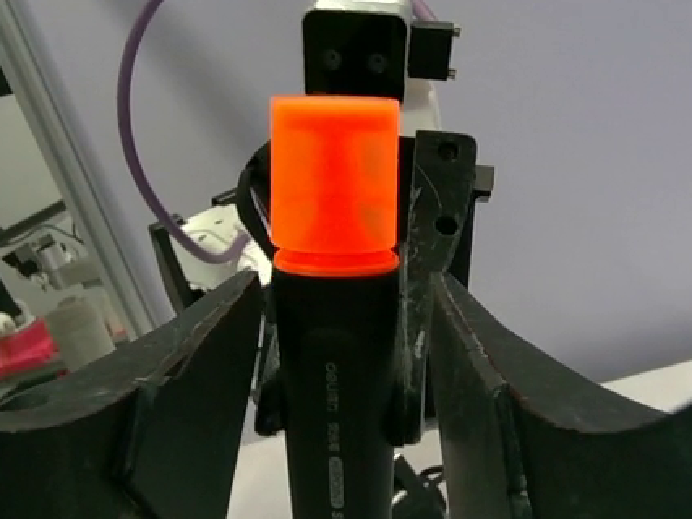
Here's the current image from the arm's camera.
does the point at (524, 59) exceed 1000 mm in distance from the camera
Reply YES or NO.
NO
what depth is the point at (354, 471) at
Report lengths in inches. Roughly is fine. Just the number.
6
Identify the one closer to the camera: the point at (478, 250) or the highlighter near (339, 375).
highlighter near (339, 375)
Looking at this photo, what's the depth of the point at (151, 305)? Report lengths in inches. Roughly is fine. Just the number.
32
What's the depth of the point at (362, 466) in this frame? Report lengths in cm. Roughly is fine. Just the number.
15
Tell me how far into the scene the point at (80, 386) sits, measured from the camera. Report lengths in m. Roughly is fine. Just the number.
0.08
